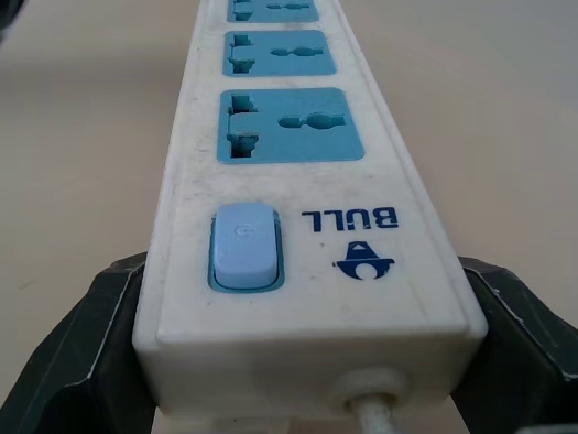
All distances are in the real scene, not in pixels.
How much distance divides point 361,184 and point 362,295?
27 millimetres

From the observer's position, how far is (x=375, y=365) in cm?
6.9

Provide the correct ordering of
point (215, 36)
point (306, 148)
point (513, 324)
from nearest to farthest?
point (513, 324)
point (306, 148)
point (215, 36)

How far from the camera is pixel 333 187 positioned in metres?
0.087

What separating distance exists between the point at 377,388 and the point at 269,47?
107 mm

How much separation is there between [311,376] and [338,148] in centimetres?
5.0

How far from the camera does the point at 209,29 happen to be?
0.148 meters

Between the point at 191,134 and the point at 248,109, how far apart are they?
0.022 meters

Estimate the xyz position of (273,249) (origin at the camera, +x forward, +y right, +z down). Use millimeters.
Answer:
(70, -3, 5)

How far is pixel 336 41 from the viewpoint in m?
0.143

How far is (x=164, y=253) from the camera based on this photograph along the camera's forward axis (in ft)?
0.241

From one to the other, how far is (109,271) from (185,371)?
24 millimetres

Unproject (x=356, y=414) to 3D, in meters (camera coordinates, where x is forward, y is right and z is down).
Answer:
(0.073, 0.011, 0.033)

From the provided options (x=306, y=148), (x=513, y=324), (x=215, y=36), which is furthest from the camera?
(x=215, y=36)

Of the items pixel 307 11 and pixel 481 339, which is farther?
pixel 307 11

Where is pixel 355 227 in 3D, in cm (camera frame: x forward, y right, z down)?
(7.9, 1.2, 0.2)

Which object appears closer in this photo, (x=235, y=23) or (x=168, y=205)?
(x=168, y=205)

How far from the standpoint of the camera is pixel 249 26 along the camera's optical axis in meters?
0.149

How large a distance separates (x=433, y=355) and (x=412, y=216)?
0.082ft

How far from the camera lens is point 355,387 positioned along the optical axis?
7.0cm

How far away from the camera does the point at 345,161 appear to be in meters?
0.094

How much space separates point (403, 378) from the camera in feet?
0.234
